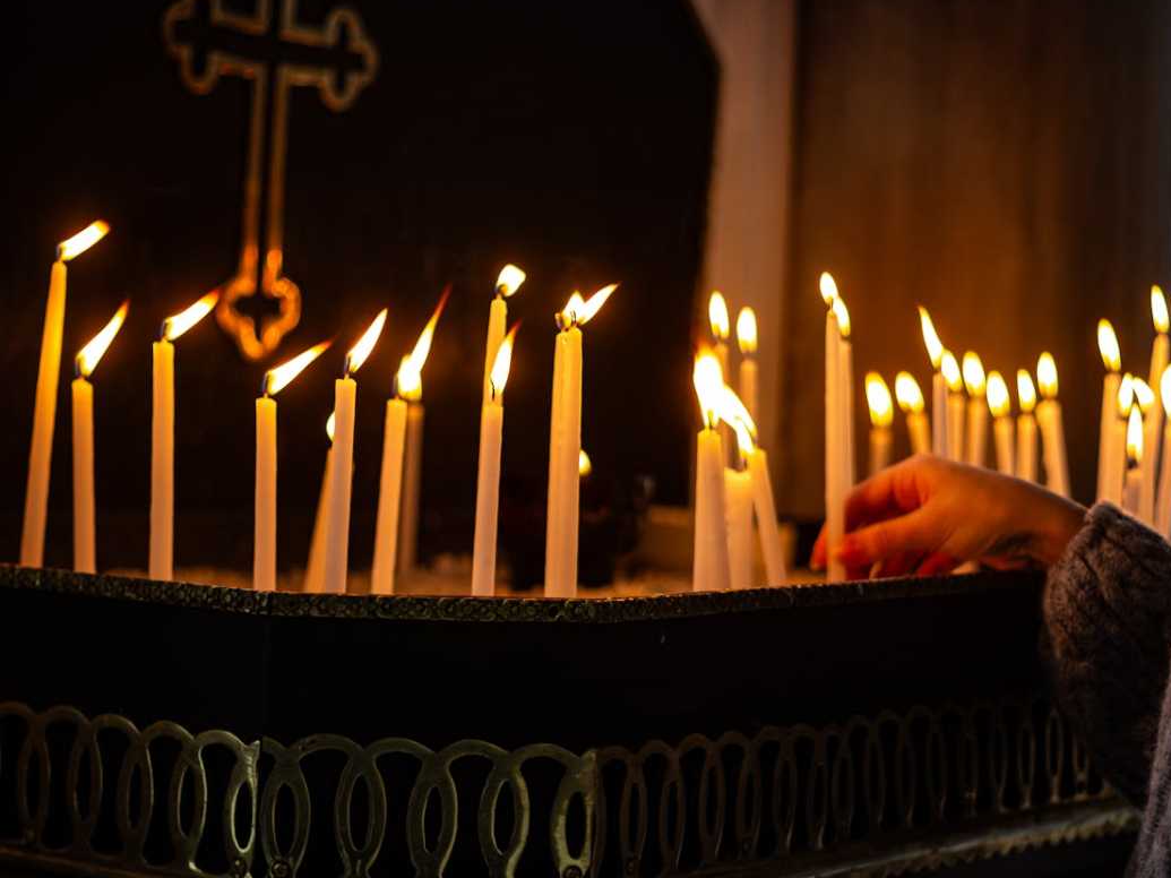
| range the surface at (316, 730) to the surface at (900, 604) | 1 foot |
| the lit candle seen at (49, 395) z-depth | 4 feet |
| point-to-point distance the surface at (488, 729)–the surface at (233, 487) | 2 feet |
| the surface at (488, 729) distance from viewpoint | 3 feet |
